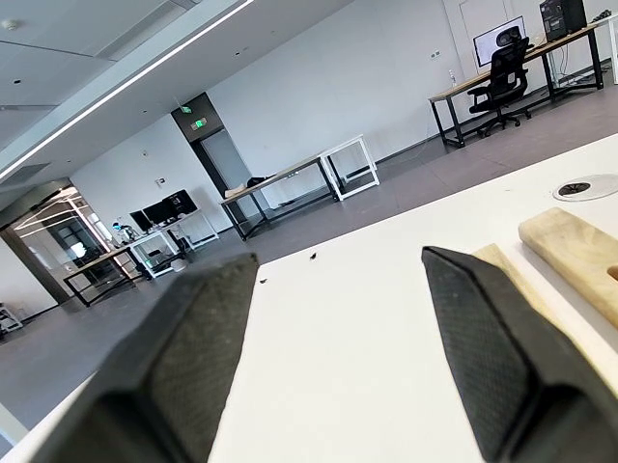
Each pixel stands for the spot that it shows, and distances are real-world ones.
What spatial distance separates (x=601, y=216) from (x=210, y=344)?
367 mm

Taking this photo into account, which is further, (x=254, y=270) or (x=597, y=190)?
(x=597, y=190)

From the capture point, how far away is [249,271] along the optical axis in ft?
0.31

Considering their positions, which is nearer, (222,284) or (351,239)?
(222,284)

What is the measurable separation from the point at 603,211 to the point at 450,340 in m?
0.32

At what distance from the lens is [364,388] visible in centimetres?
21.9

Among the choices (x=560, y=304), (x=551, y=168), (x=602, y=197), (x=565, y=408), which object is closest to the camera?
(x=565, y=408)

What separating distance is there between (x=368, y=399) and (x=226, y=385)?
0.544ft

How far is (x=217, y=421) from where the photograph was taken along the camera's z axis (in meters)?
0.07

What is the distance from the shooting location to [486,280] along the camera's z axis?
66 mm

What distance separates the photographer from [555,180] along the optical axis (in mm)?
385

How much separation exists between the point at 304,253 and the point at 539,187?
1.205 ft

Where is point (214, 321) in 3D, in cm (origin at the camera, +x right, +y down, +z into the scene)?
(-2.4, 1.8, 7.1)

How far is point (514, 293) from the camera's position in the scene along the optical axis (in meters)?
0.06

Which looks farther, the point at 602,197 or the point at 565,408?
the point at 602,197

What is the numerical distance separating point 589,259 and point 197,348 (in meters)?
0.28

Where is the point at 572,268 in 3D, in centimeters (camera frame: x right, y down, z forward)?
(19.2, 1.6, 21.9)

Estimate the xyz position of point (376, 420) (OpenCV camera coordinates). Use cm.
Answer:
(3.9, 11.4, 19.2)

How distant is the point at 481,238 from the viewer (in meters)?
0.34

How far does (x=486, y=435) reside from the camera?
0.06m

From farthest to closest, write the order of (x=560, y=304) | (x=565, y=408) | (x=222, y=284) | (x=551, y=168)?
(x=551, y=168) > (x=560, y=304) > (x=222, y=284) > (x=565, y=408)

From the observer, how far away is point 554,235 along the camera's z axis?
25.9 cm
